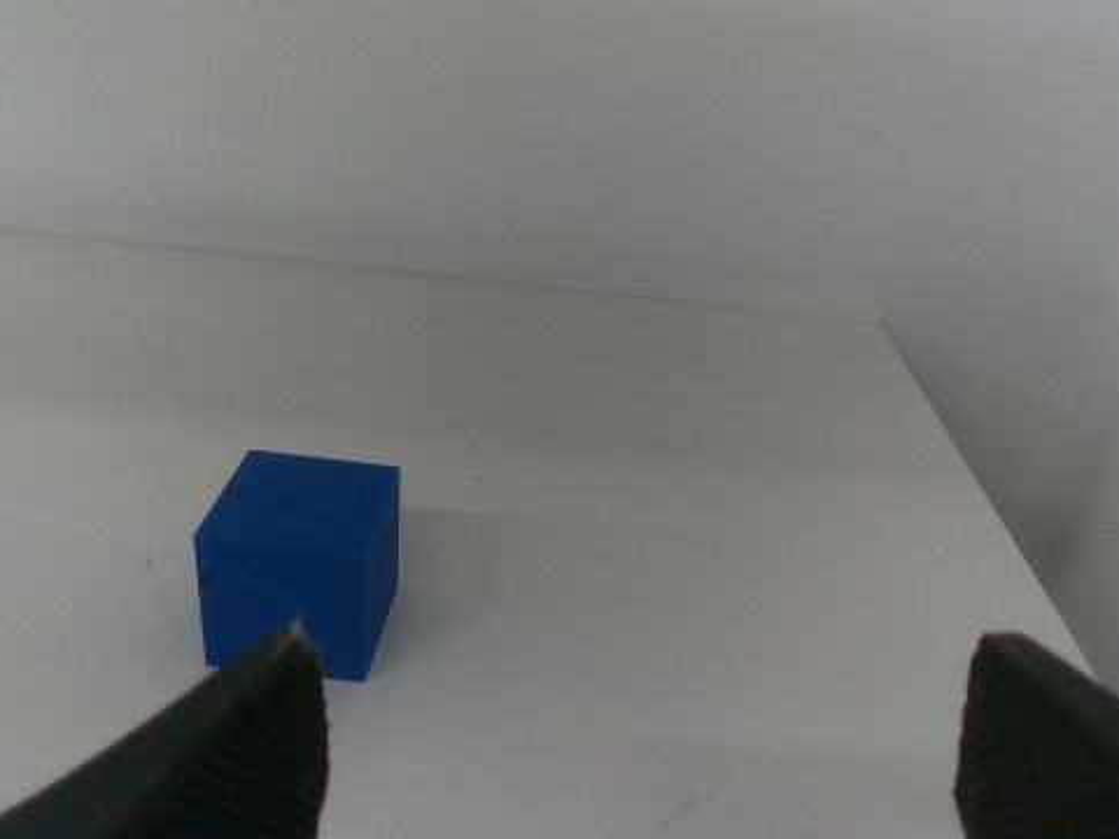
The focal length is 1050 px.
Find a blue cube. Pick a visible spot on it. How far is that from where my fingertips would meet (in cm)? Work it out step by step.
Where the fingertips would meet: at (653, 698), depth ≈ 11.9 cm
Blue cube: at (297, 560), depth ≈ 31.4 cm
Ahead = object depth - fingertip depth = 31.4 - 11.9 = 19.5 cm
Right of the fingertips ≈ -9.5 cm
Down from the fingertips ≈ 1.1 cm
Straight-line distance = √(ahead² + right² + down²) = √(19.5² + (-9.5)² + 1.1²) = 21.7 cm
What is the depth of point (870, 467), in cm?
51.2
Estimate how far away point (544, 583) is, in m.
0.398
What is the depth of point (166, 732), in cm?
9.0
